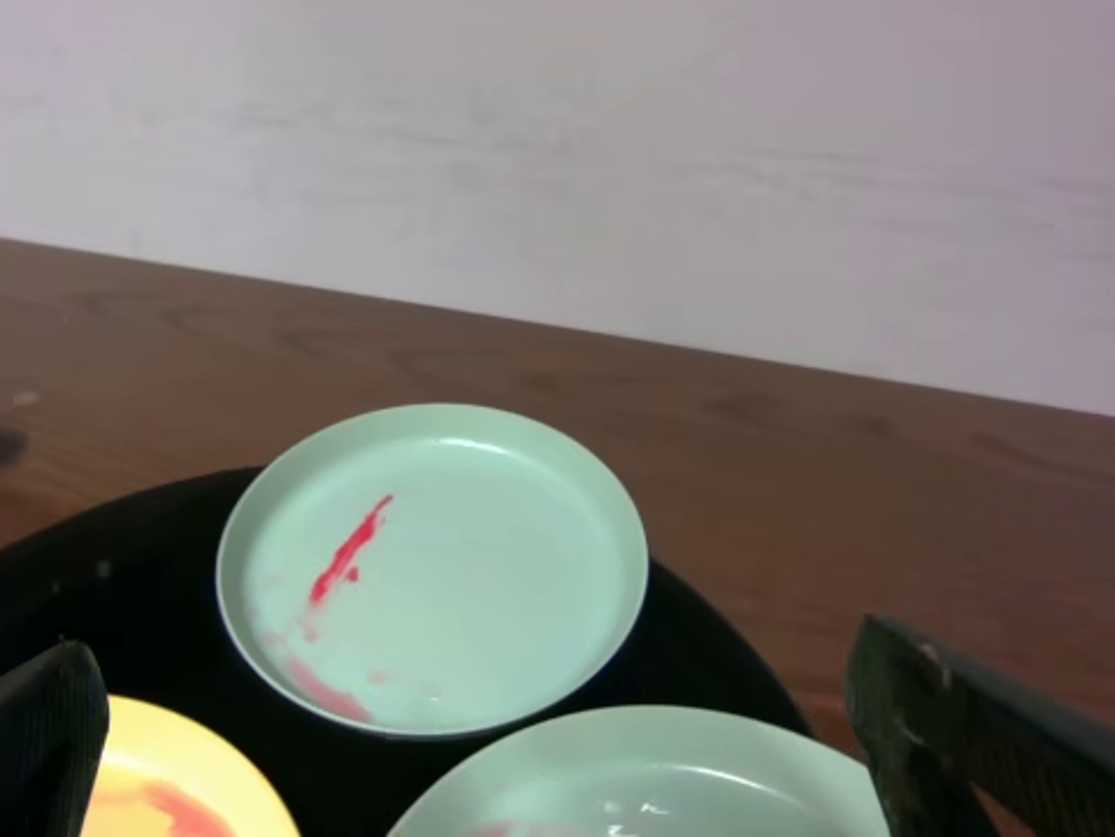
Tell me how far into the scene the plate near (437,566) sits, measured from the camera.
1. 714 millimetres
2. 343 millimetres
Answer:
2. 343 millimetres
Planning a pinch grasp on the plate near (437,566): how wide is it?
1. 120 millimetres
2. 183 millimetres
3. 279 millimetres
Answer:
2. 183 millimetres
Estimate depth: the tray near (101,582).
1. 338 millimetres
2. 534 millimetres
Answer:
1. 338 millimetres
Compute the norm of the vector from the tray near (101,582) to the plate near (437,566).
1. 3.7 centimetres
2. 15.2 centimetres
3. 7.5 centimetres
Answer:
2. 15.2 centimetres
